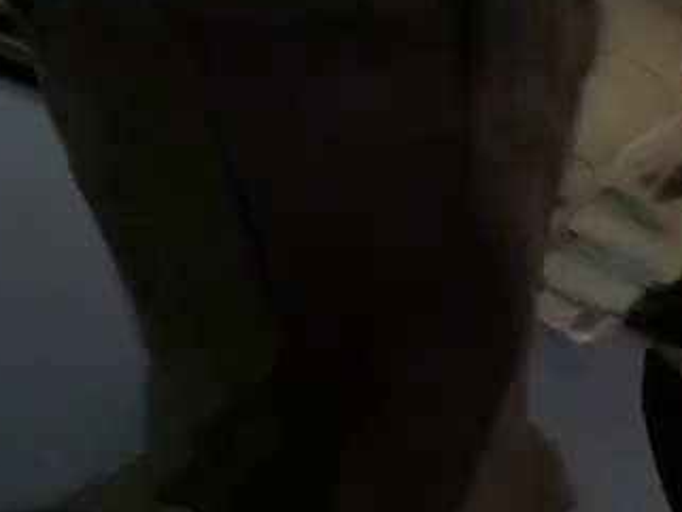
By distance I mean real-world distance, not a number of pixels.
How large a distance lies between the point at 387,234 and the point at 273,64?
0.026 metres

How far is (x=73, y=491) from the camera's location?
0.360 m

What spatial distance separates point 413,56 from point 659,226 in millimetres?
501

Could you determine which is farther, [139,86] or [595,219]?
[595,219]

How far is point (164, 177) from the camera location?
0.096 meters

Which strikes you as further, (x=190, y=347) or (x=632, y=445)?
(x=632, y=445)

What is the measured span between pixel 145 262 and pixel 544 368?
512 millimetres

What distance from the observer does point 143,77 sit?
0.089 meters

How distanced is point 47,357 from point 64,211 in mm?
125

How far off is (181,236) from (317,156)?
0.024 metres

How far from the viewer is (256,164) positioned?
0.301 ft

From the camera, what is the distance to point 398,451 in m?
0.109

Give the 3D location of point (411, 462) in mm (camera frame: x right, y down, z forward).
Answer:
(11, 33, 110)

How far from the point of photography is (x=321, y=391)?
9.1 centimetres

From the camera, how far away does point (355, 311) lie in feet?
0.328

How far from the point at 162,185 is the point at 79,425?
326 millimetres

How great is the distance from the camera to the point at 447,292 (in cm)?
9.8

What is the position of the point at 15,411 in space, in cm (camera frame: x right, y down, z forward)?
(-16.5, 8.0, 38.1)

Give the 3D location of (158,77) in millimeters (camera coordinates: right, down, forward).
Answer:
(-22, -22, 88)

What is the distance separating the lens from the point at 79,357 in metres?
0.416

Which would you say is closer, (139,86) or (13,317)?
(139,86)
